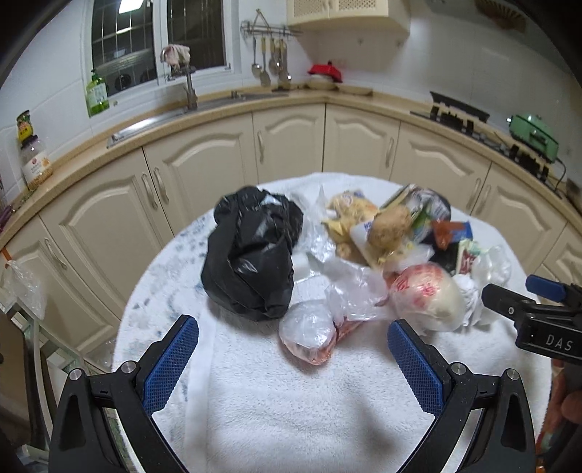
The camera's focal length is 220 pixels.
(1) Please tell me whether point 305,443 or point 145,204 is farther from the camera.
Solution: Point 145,204.
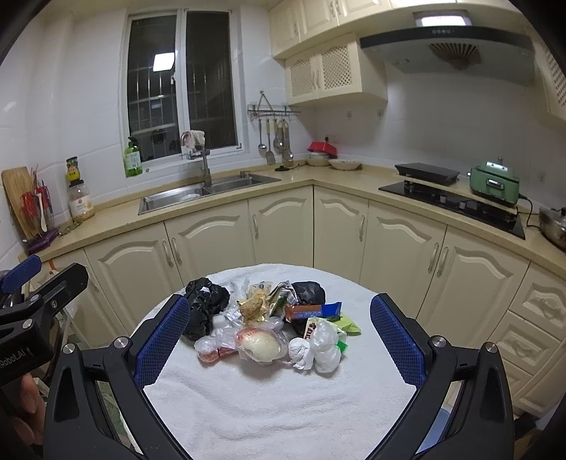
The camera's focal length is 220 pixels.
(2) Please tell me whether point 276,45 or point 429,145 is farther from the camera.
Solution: Point 276,45.
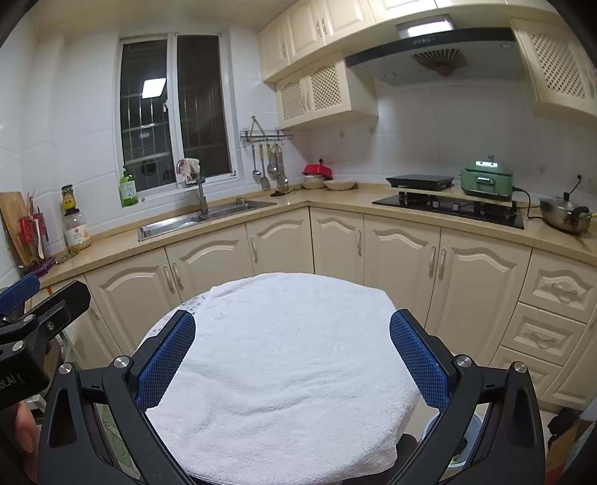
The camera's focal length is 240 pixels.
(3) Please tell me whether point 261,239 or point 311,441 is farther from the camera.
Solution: Point 261,239.
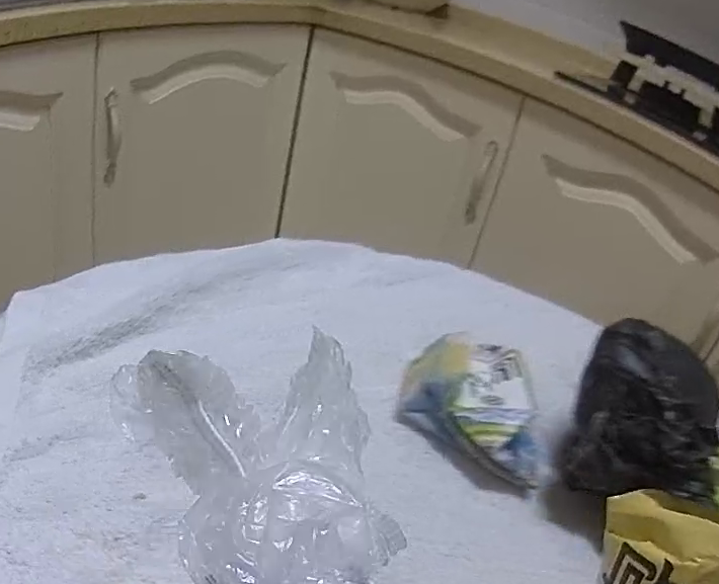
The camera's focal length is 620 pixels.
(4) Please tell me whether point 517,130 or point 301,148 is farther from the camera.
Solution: Point 301,148.
